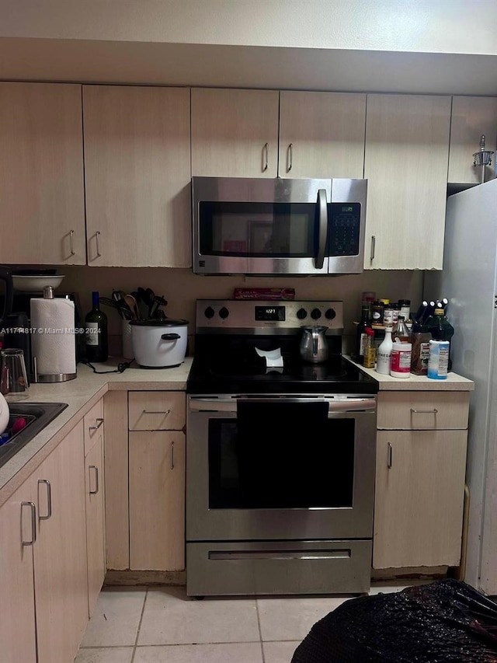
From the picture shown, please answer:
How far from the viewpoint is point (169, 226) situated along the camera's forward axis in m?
2.09

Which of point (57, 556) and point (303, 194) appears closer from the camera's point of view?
point (57, 556)

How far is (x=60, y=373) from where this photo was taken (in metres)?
1.86

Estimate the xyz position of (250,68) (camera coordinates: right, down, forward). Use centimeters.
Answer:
(1, -106, 187)

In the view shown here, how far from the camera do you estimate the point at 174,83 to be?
2.02 m

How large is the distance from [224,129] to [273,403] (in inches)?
47.9

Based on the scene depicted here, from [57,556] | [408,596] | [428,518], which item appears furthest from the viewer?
[428,518]

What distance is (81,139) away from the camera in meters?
2.03

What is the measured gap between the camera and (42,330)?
1.83 metres

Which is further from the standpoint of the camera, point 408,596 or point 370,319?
point 370,319

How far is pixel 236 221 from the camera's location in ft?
6.67

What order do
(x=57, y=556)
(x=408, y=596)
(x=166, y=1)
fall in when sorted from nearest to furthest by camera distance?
1. (x=408, y=596)
2. (x=57, y=556)
3. (x=166, y=1)

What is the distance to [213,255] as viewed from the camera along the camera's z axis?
204 centimetres

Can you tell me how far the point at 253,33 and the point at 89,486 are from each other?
1.75m

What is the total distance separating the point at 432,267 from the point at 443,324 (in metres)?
0.27

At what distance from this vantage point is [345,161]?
2.11m

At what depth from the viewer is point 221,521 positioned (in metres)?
1.91

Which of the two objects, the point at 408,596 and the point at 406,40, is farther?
the point at 406,40

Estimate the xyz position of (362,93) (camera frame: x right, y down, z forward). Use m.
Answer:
(0.51, -1.07, 2.08)

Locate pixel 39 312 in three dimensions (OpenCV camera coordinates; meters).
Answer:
(-0.81, -0.07, 1.80)

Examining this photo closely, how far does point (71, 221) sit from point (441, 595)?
192cm

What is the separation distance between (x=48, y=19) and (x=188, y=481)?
1.80 m

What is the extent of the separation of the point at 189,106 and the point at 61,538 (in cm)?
175
